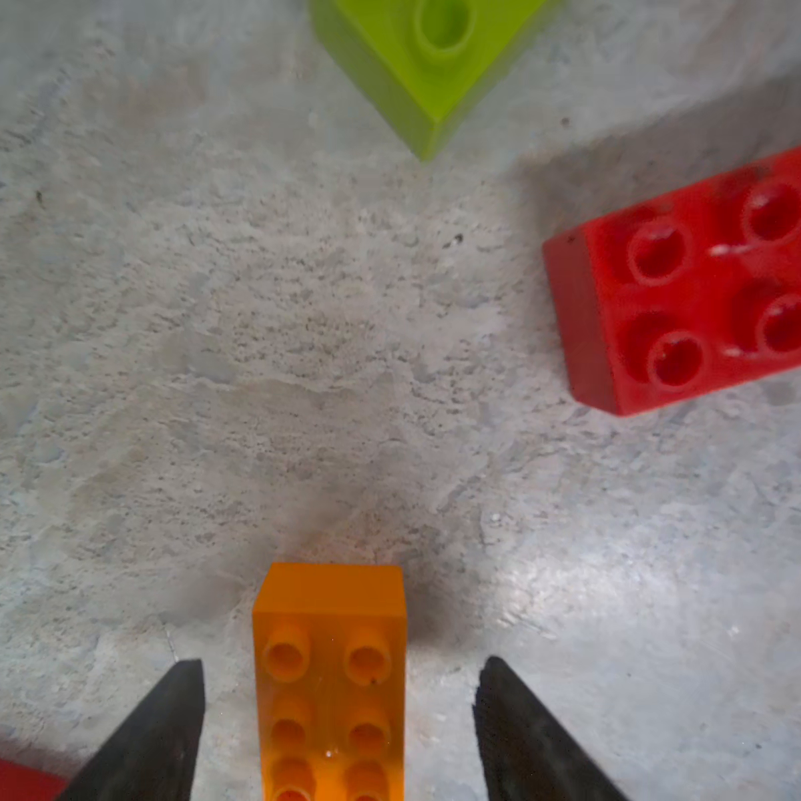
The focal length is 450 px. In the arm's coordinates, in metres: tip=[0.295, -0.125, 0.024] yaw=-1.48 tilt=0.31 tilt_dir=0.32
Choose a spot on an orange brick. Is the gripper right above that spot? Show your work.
Orange brick: pixel (329, 613)
Going straight down, the gripper lands at: (341, 673)
Error right in the picture ~ -0.002 m
Error up in the picture ~ 0.016 m
Picture right, in the arm's axes = (cos(yaw), sin(yaw)) = (cos(-1.48), sin(-1.48)) = (0.091, -0.996)
Picture up, in the arm's axes = (-sin(yaw), cos(yaw)) = (0.996, 0.091)
Move = error right * picture right + error up * picture up = -0.002 * (0.091, -0.996) + 0.016 * (0.996, 0.091) = (0.016, 0.003) m
Target = tip + move = (0.295, -0.125) + (0.016, 0.003) = (0.311, -0.122) m
Distance to move = sqrt(0.016**2 + 0.003**2) = 0.016 m
Lined up (within 0.02 m)? 0.016 < 0.02, so yes
